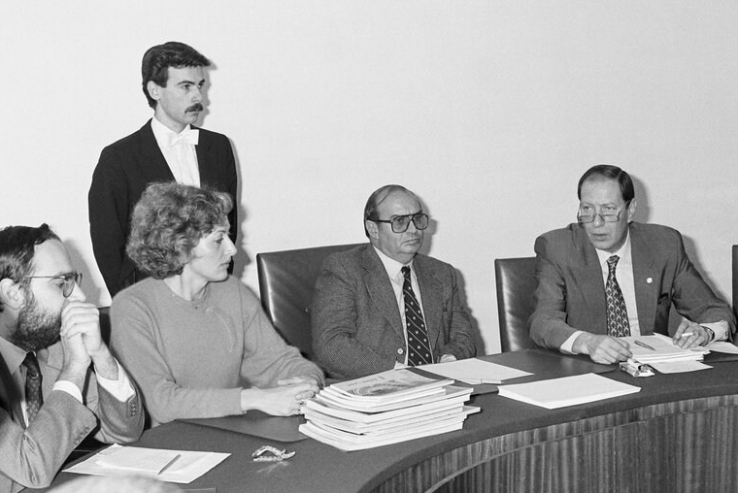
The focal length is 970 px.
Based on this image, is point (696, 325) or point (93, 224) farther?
point (93, 224)

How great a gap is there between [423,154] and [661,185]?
55.3 inches

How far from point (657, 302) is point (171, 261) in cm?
177

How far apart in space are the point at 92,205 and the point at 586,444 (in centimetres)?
220

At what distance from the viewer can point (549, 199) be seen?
5094mm

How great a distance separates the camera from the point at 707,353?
287cm

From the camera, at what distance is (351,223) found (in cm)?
464

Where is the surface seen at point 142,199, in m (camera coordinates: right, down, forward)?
(-0.65, -0.13, 2.76)

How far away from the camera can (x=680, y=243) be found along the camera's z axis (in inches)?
137

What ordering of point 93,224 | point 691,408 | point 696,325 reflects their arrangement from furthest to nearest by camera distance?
1. point 93,224
2. point 696,325
3. point 691,408

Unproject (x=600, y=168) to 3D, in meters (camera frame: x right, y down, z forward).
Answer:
(0.81, -0.27, 3.38)

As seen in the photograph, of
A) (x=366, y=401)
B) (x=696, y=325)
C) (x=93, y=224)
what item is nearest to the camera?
(x=366, y=401)

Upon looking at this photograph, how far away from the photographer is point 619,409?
2.39 metres

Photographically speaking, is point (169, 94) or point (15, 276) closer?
point (15, 276)

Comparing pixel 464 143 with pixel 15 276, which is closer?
pixel 15 276

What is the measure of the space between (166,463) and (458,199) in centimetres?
316

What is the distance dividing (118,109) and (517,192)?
6.83 ft

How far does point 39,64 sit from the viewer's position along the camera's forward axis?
3.90 meters

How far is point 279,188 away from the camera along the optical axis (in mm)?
4469

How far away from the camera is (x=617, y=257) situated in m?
3.38

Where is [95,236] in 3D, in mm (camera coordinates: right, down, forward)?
(-1023, -38, 3617)

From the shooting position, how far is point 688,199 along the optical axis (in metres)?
5.29

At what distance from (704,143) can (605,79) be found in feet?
2.26
